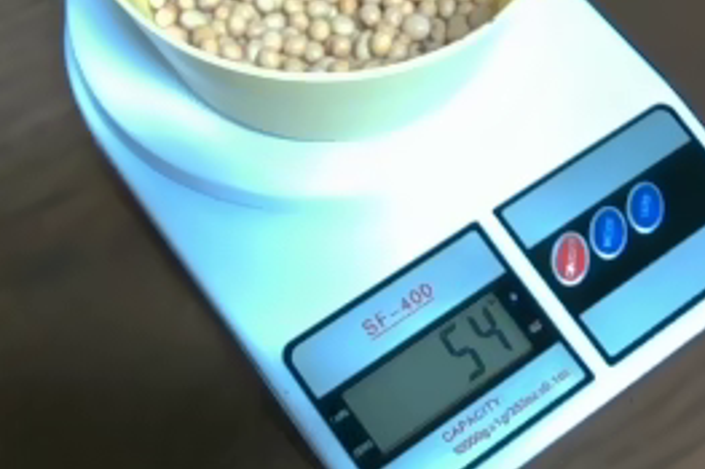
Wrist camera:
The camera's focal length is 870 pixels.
<question>When the bowl near [323, 105] is moved to the display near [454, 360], does it go right or left in the photo?</question>
<answer>Right.</answer>
<question>With respect to the bowl near [323, 105], does the scale near [459, 272] appear down or up in the frame?</question>
<answer>Down.</answer>
<question>Pick the bowl near [323, 105] as your reference: is the scale near [459, 272] to the left or to the right in the frame?</question>
<answer>Right.</answer>
<question>Is the display slimmer than 0.04 metres? Write 1 for yes and 0 for no.</question>
<answer>1</answer>
<question>Is the scale near [459, 272] down or up from the display, going by the image?</question>
<answer>Up.</answer>
